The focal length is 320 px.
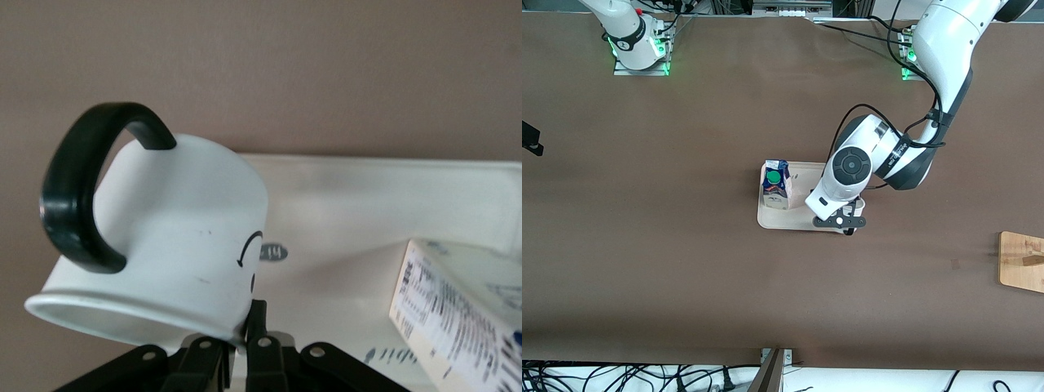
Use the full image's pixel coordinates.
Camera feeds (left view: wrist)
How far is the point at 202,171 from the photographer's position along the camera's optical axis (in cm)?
13.2

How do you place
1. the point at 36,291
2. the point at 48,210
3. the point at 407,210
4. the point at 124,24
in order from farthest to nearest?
the point at 36,291 → the point at 407,210 → the point at 124,24 → the point at 48,210

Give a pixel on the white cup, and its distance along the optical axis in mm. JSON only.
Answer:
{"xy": [175, 237], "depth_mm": 119}

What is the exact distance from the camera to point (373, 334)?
0.269m

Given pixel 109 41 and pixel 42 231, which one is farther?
pixel 42 231

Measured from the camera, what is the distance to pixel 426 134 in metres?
0.228

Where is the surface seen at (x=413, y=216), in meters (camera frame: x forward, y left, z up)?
(0.242, -0.116, -0.013)

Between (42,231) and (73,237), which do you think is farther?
(42,231)

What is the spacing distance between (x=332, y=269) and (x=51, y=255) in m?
0.232

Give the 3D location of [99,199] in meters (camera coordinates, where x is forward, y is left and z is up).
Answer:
(0.122, 0.064, 0.000)

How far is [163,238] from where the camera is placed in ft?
0.384

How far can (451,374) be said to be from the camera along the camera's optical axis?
0.190 m

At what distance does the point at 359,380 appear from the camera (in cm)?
9.4

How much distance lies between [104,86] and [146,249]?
16.4 cm

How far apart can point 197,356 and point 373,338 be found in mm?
209

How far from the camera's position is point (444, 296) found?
20.2cm

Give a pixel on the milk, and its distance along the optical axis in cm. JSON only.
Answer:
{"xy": [456, 318], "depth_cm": 19.1}

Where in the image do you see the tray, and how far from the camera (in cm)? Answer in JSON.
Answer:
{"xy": [351, 213], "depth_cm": 24.2}

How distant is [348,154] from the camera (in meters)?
0.233

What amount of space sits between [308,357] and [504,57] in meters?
0.237
